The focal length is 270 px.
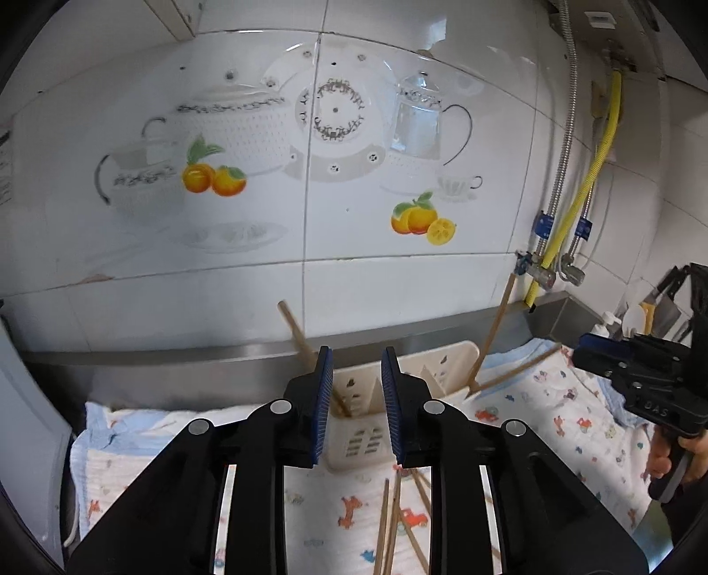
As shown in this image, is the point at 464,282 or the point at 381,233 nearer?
the point at 381,233

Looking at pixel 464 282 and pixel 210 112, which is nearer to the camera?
pixel 210 112

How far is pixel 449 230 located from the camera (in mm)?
346

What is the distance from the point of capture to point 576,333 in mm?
511

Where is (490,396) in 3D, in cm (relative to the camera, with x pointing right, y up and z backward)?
(23.7, -19.6, -41.5)

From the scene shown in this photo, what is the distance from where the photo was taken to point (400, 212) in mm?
309

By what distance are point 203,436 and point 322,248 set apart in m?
0.254

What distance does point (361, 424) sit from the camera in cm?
22.8

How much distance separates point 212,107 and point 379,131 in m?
0.170

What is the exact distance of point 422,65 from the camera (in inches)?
8.73

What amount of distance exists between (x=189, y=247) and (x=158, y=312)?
0.096 meters

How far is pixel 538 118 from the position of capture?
0.975ft

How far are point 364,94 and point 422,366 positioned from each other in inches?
12.24

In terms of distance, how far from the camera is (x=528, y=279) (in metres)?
0.473

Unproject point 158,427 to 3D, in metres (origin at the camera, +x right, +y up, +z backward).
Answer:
(-0.282, -0.202, -0.272)

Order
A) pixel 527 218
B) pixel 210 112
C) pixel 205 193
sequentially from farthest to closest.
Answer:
pixel 527 218 → pixel 205 193 → pixel 210 112

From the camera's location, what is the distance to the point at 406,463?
0.215 ft

